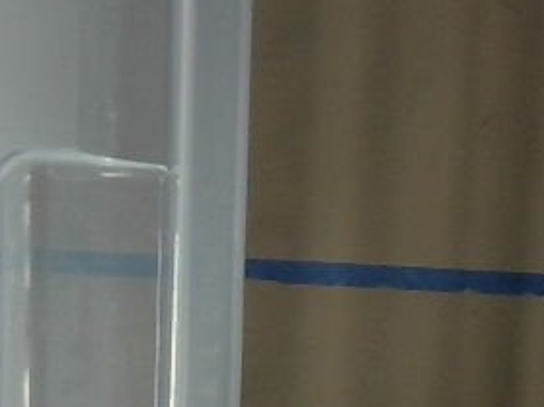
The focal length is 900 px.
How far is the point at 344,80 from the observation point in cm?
37.6

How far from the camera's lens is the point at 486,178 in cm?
37.9

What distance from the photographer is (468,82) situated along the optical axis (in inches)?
14.85

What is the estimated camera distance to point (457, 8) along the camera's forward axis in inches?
14.77

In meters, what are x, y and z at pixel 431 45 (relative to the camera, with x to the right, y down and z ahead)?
(0.066, -0.065, 0.376)

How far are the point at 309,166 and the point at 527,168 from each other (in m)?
0.092

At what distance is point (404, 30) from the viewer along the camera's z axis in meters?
0.375

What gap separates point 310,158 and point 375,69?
0.148 feet

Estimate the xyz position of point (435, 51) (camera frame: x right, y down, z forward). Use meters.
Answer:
(0.067, -0.062, 0.376)

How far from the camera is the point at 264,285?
38.1cm

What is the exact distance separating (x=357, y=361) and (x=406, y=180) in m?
0.080

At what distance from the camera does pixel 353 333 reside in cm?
38.2

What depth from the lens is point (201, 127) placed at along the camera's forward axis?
22.8 cm

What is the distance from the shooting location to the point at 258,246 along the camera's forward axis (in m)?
0.379

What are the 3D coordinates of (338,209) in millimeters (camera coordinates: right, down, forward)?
(28, 3, 379)
